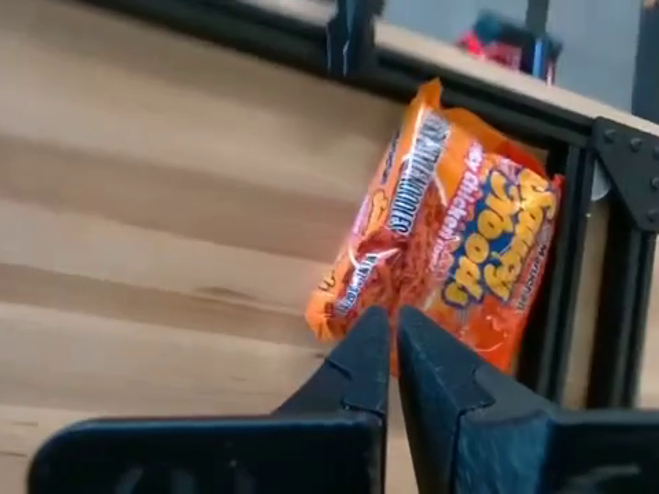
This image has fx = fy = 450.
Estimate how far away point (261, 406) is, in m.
0.226
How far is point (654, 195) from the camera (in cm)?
27.7
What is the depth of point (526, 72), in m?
0.277
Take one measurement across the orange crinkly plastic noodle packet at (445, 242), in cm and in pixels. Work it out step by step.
Real span ≈ 10.5 cm
Endpoints: (363, 200), (538, 290)
Apparent span = √((538 - 363)² + (290 - 200)²) = 197 px
